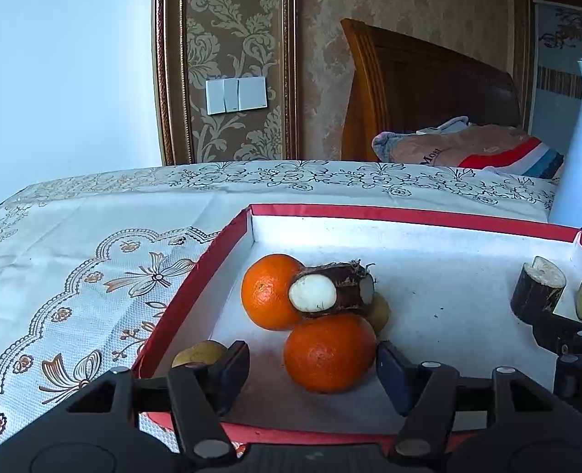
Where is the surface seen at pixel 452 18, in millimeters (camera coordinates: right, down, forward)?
(814, -1177, 1389)

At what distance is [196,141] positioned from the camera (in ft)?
2.691

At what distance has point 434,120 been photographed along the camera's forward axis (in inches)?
51.08

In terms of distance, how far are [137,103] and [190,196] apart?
0.480 metres

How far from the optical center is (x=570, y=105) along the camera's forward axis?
233.9cm

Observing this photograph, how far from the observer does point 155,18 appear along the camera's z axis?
62.5 cm

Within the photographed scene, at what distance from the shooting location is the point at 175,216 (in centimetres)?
35.9

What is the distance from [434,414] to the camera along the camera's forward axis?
66mm

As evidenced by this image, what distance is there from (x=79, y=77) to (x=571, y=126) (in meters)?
3.750

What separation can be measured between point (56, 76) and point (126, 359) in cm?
77.2

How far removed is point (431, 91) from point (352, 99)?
1.432 feet

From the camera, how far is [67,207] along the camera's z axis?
417 millimetres

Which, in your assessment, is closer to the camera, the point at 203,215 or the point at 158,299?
the point at 158,299

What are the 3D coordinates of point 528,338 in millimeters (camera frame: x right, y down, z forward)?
(152, 63, 174)

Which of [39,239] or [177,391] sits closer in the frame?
[177,391]

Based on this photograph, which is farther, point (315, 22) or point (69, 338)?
point (315, 22)

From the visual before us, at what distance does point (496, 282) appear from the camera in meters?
0.228
